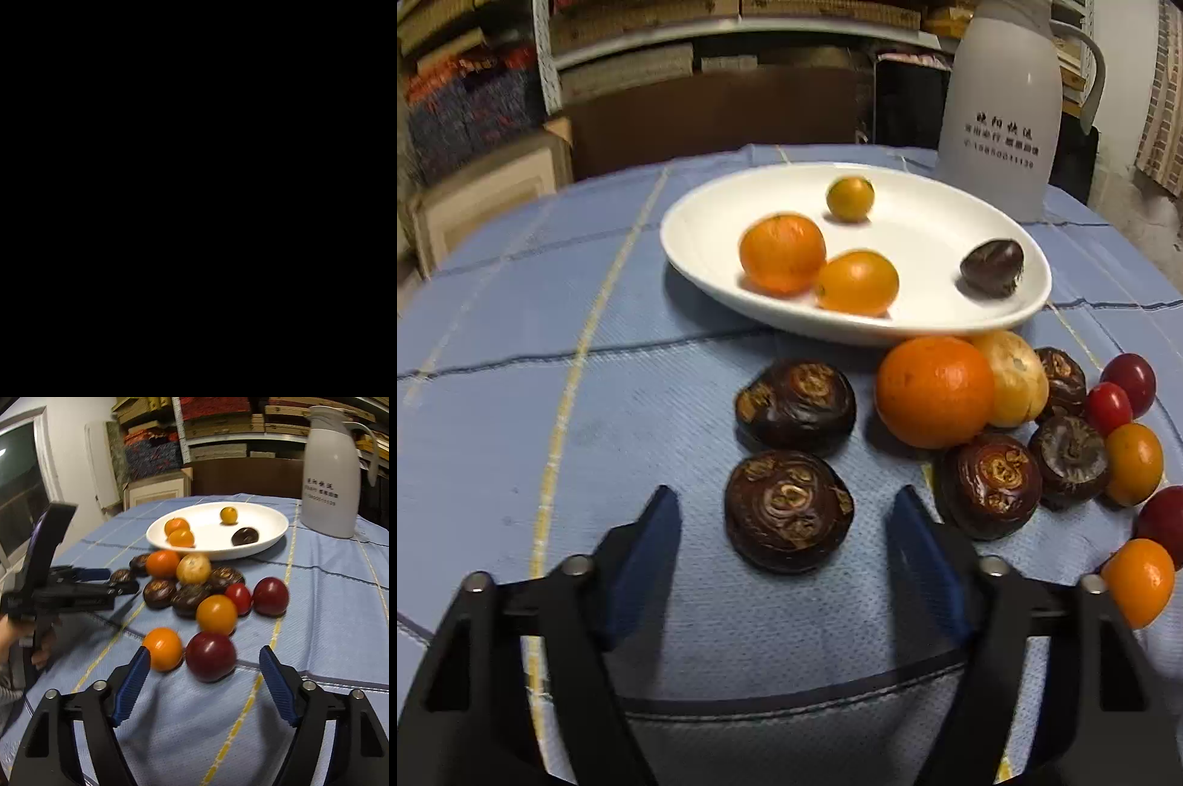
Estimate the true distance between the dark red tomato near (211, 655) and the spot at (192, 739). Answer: 66 mm.
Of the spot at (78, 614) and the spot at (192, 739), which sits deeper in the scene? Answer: The spot at (78, 614).
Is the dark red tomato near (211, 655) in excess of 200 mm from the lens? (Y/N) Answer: N.
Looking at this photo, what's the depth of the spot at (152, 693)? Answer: 135 mm.
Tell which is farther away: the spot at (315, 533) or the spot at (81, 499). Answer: The spot at (81, 499).
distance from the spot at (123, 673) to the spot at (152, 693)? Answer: 69 mm.
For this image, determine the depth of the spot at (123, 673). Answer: 82 mm.
